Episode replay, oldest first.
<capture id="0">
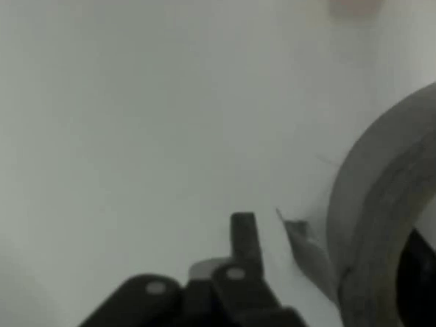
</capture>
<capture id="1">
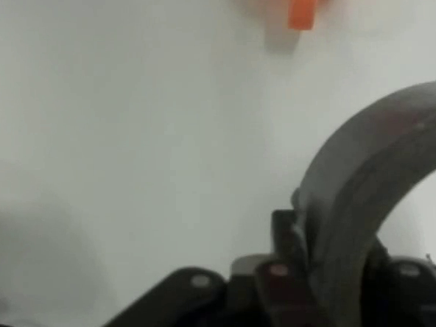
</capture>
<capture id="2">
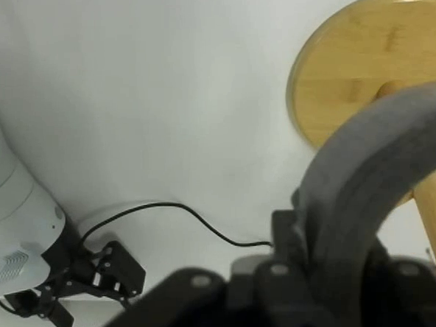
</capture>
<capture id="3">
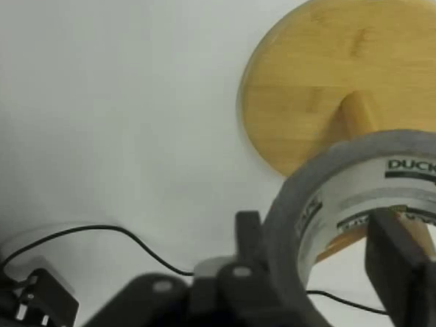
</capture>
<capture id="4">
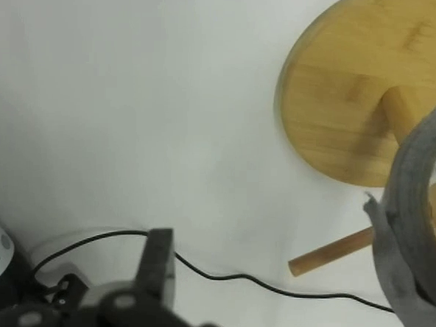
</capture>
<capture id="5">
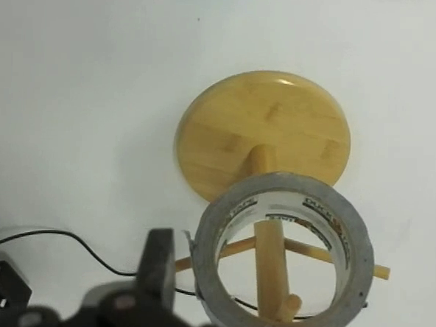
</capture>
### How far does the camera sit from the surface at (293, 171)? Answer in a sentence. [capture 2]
I'd estimate 513 millimetres.

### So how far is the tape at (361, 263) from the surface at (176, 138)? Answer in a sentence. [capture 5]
It's about 254 millimetres.

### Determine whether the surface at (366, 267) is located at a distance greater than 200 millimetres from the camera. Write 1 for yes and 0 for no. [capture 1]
0

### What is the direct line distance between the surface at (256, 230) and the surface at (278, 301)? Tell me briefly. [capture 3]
Somewhere around 39 millimetres.

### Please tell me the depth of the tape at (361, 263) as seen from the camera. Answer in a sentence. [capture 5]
It's roughly 302 millimetres from the lens.

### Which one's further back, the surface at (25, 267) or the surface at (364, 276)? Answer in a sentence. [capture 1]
The surface at (25, 267), it's more distant.

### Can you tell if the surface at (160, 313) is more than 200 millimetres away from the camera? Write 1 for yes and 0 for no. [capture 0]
0

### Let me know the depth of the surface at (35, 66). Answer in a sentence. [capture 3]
It's 380 millimetres away.

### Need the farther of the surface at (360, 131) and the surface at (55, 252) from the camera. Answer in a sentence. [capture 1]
The surface at (55, 252) is more distant.

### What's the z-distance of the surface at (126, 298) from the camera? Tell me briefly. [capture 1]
306 millimetres.

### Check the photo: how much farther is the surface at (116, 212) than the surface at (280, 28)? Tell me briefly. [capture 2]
131 millimetres farther.

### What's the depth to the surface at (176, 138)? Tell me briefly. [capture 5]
Depth: 511 millimetres.

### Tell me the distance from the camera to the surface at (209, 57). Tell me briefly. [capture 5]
Roughly 464 millimetres from the viewpoint.

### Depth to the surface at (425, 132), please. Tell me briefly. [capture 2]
119 millimetres.

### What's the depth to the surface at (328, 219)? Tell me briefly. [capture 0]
Depth: 172 millimetres.

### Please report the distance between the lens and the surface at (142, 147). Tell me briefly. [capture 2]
Maybe 500 millimetres.

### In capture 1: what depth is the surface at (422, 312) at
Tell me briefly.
Somewhere near 104 millimetres.

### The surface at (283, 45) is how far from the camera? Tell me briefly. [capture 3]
358 millimetres, roughly.

